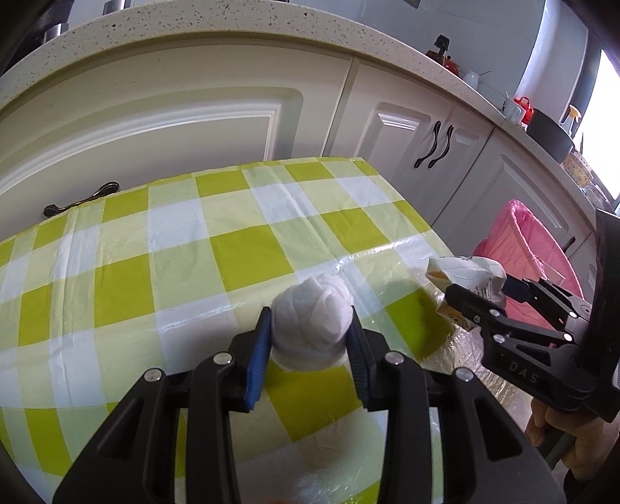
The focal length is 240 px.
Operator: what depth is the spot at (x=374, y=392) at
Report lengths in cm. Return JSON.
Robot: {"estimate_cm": 6.4}
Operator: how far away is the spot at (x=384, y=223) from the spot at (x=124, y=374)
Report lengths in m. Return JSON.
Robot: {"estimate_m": 0.282}
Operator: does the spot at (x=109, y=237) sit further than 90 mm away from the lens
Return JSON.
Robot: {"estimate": true}
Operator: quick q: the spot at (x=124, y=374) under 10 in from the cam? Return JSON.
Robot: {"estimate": true}
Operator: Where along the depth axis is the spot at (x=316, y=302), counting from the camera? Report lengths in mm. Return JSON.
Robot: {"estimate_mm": 106}
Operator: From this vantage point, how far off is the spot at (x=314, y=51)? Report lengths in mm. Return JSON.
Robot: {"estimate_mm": 202}
